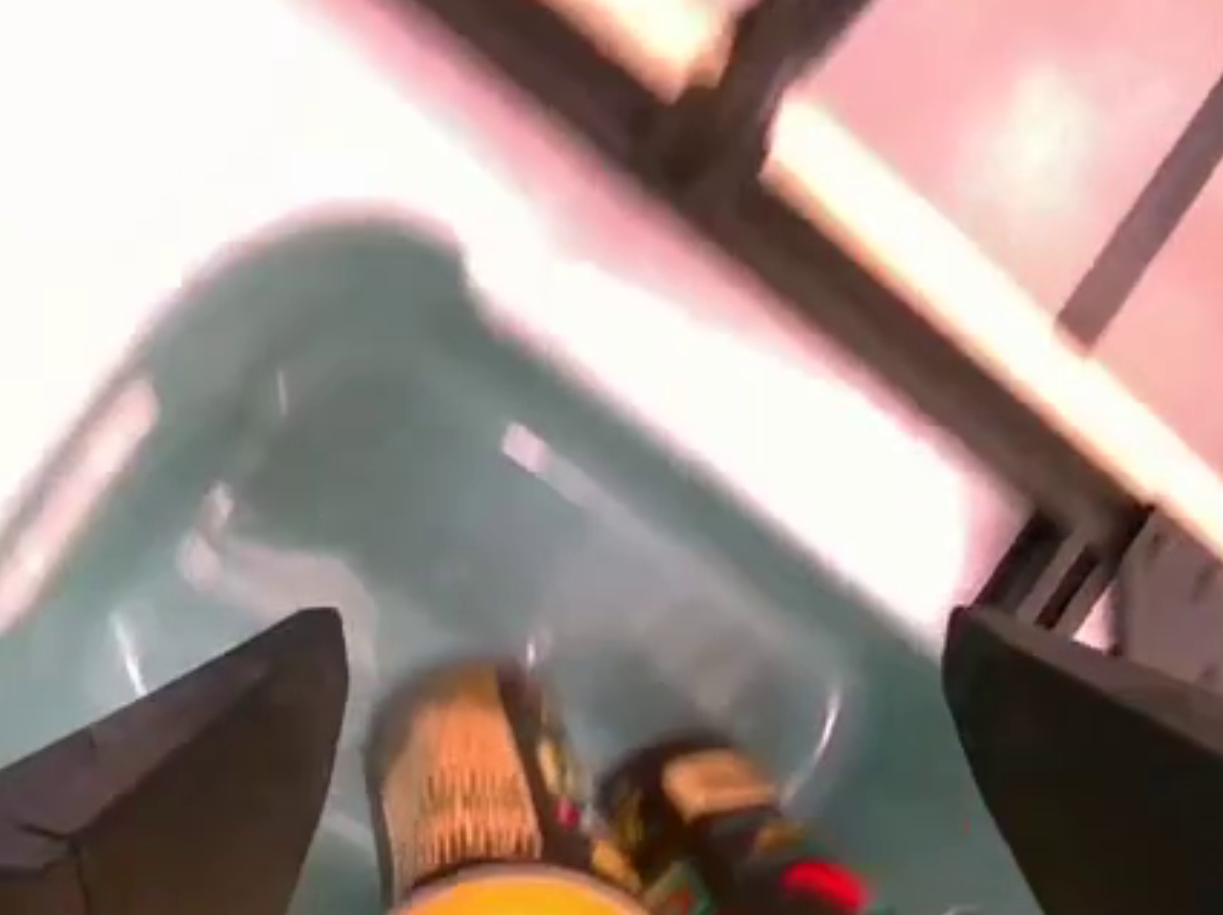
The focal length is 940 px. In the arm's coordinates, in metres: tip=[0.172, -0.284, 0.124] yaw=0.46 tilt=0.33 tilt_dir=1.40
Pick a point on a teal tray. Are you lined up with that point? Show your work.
Teal tray: pixel (366, 467)
Going straight down, the gripper lands at: (505, 513)
Error right in the image ≈ -0.032 m
Error up in the image ≈ 0.012 m
Image right, in the arm's axes = (cos(yaw), sin(yaw)) = (cos(0.46), sin(0.46)) = (0.896, 0.444)
Image up, in the arm's axes = (-sin(yaw), cos(yaw)) = (-0.444, 0.896)
Move = error right · image right + error up · image up = -0.032 · (0.896, 0.444) + 0.012 · (-0.444, 0.896) = (-0.034, -0.003) m
Goal = tip + move = (0.172, -0.284) + (-0.034, -0.003) = (0.138, -0.287) m
Length of the move = √((-0.034)² + (-0.003)²) = 0.034 m
Lined up (within 0.02 m)? 0.034 ≥ 0.02, so no
